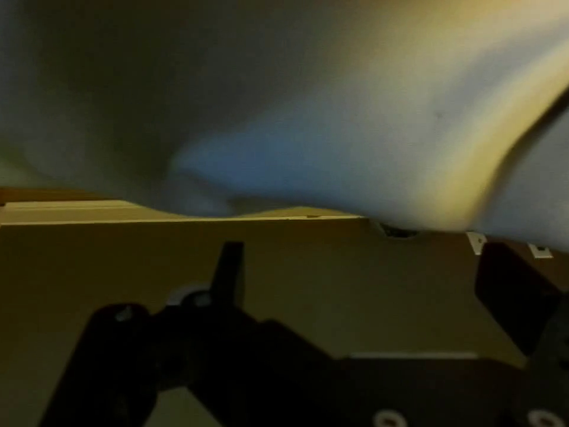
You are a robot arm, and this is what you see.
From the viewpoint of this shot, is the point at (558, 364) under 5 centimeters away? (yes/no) no
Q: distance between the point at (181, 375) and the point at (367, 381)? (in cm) 5.5
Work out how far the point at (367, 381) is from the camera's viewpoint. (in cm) 8.4
